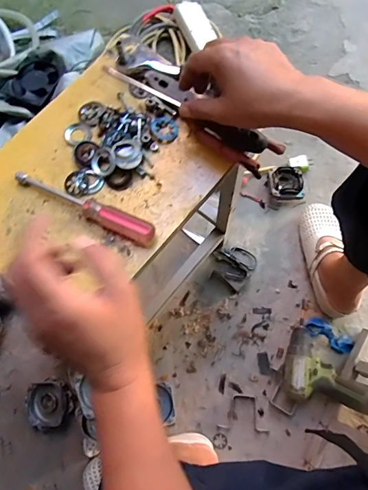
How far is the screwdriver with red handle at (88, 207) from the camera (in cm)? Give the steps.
Endpoints: (19, 172), (155, 239)
True size ≈ 17.1 cm
Size in pixels = sqrt((155 - 19)^2 + (239 - 172)^2) = 152 px
Focal length ≈ 380 px
Depth = focal length * true size / size in pixels = 380 * 17.1 / 152 = 42.8 cm
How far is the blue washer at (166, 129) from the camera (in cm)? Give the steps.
Endpoints: (165, 115), (165, 144)
True size ≈ 3.6 cm
Size in pixels = 144 - 115 = 29 px
Depth = focal length * true size / size in pixels = 380 * 3.6 / 29 = 47.2 cm
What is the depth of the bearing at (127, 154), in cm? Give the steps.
Endpoints: (127, 139), (127, 170)
True size ≈ 3.6 cm
Size in pixels = 170 - 139 = 31 px
Depth = focal length * true size / size in pixels = 380 * 3.6 / 31 = 44.1 cm
